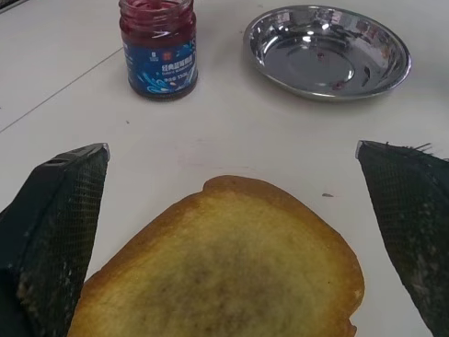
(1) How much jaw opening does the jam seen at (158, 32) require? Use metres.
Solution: Around 0.051 metres.
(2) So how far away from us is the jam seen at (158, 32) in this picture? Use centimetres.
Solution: Around 25.2 centimetres.
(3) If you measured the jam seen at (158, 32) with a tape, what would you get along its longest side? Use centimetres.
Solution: Around 7.3 centimetres.
